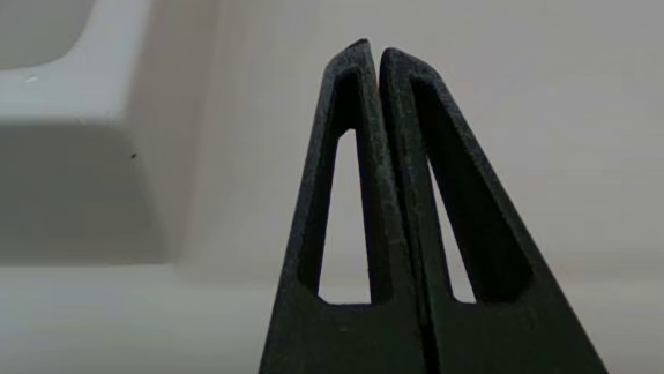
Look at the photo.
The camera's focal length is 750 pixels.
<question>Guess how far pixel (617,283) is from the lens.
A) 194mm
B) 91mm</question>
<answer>A) 194mm</answer>
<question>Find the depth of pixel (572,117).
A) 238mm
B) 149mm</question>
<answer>A) 238mm</answer>
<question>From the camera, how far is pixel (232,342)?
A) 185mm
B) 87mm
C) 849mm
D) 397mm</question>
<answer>A) 185mm</answer>
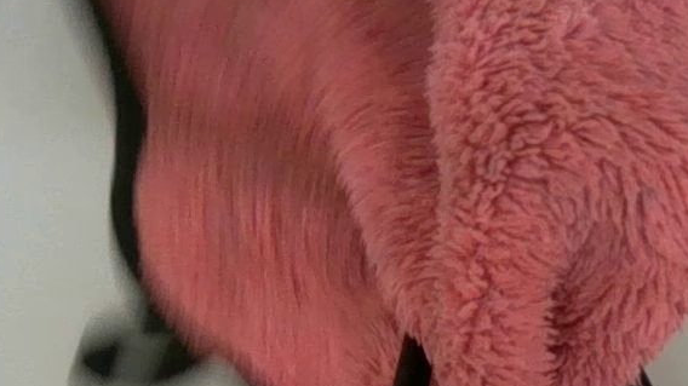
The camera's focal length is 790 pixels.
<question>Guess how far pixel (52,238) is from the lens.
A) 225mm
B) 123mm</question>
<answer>A) 225mm</answer>
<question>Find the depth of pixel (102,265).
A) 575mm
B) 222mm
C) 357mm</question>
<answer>B) 222mm</answer>
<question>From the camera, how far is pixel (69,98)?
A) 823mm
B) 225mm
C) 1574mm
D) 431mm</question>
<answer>B) 225mm</answer>
